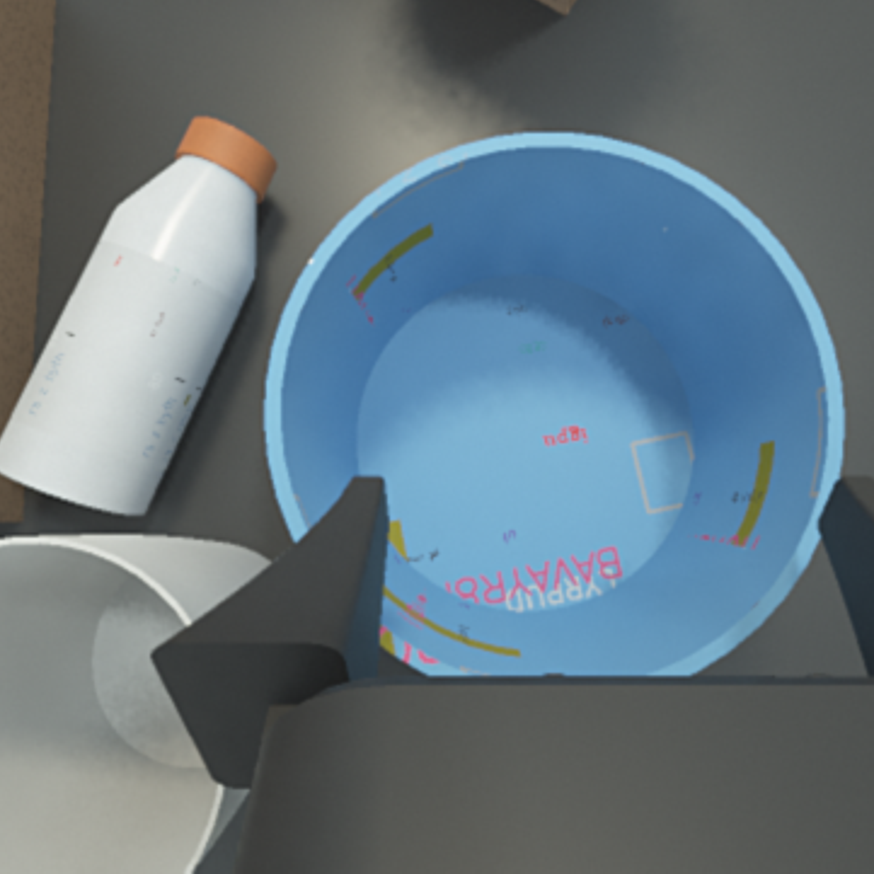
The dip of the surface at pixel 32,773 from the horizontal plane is 87°.
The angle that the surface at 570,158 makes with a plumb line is 4°.
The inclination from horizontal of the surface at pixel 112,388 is 24°.
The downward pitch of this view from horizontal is 84°.
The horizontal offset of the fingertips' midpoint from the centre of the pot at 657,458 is 2.5 centimetres.
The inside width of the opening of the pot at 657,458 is 13.1 centimetres.
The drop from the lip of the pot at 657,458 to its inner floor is 7.9 centimetres.
